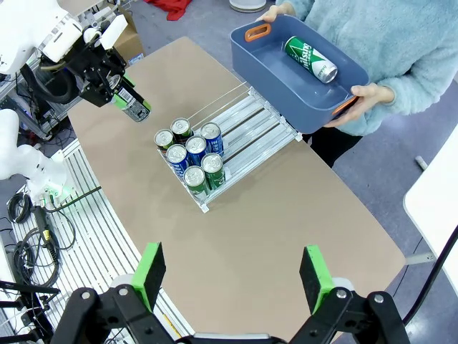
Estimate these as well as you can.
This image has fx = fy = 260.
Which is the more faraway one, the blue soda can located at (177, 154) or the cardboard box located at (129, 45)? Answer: The cardboard box
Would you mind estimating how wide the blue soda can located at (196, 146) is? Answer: 4.4 centimeters
